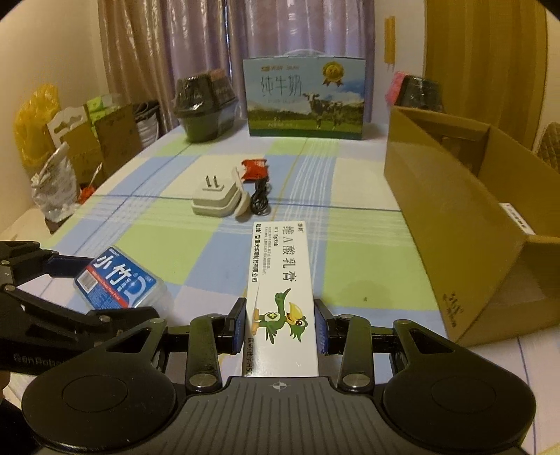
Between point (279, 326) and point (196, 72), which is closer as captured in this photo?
point (279, 326)

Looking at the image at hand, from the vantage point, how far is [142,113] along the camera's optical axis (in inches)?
50.16

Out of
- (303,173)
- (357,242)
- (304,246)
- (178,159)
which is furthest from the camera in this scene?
(178,159)

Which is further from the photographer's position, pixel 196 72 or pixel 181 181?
pixel 196 72

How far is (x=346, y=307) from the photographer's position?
9.33 inches

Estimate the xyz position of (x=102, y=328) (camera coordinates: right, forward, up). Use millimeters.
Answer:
(-91, 107, -44)

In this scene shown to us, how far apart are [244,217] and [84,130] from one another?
110.6cm

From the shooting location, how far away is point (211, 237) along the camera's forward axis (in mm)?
328

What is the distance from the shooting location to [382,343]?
0.085 m

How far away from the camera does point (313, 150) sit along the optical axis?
52.2 cm

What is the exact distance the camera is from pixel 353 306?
0.780 ft

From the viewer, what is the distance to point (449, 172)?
194mm

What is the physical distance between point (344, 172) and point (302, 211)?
14.2 cm

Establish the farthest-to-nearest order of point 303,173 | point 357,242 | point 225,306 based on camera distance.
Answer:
point 303,173 → point 357,242 → point 225,306

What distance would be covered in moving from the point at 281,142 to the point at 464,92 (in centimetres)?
58.5

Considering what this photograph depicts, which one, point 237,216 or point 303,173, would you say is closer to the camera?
point 237,216

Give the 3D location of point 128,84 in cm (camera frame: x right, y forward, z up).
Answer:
(-108.2, 140.3, 113.7)

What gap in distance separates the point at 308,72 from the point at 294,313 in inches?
21.10

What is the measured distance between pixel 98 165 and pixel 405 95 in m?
1.243

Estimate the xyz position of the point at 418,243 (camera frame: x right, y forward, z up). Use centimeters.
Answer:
(16.8, 28.7, -0.1)

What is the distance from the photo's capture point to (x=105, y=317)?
0.381 ft

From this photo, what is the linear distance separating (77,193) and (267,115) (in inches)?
38.49

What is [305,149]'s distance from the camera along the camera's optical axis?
1.720ft
